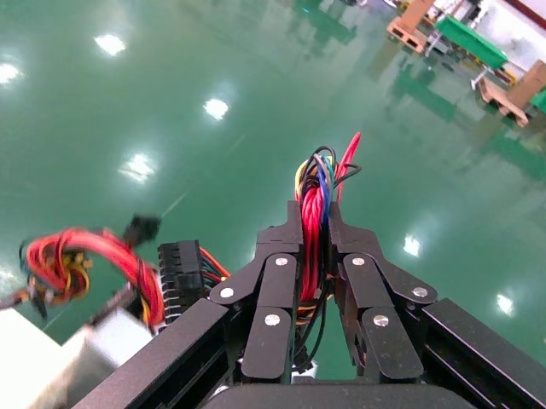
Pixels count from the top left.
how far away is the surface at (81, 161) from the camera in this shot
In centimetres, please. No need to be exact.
around 151 centimetres
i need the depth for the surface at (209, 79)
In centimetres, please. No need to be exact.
around 222 centimetres
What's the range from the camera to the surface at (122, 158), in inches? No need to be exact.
around 63 inches
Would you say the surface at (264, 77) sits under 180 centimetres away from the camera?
no
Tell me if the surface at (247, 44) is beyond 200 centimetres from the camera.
yes
